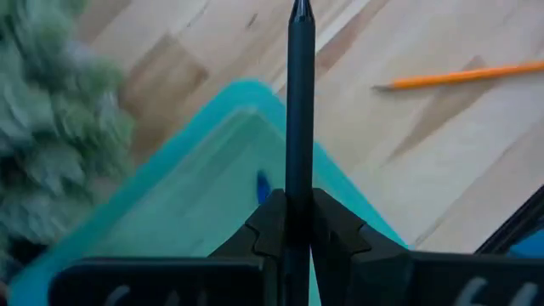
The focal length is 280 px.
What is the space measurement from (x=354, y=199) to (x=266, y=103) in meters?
0.110

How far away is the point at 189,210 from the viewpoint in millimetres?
221

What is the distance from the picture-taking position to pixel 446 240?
24.9 centimetres

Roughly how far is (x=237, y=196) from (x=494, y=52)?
0.812 feet

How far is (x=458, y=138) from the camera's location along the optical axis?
0.777 ft

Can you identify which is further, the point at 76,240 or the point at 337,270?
the point at 76,240

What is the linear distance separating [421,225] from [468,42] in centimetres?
16.1

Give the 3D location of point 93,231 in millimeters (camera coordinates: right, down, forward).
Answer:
(-143, 61, 217)

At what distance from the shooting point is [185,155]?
0.217 metres

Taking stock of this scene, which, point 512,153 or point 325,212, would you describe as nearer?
point 325,212

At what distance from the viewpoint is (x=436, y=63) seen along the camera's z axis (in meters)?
0.227

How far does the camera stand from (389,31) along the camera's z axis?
220mm

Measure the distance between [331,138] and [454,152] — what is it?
0.366ft

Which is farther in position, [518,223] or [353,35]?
[518,223]

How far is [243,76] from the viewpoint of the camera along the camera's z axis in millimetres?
214

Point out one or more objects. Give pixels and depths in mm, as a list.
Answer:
- light green bin (212,161): 220 mm
- black pen (299,101): 90 mm
- blue pen (261,187): 225 mm

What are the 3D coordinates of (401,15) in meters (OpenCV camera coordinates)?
(0.103, -0.112, 0.219)

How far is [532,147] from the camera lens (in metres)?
0.245
